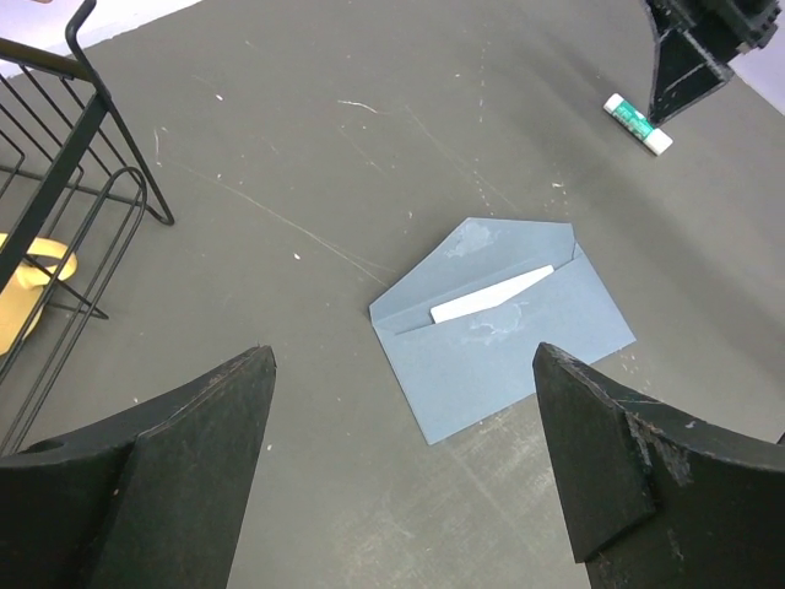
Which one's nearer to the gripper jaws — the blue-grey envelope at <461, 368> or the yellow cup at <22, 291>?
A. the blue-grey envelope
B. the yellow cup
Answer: A.
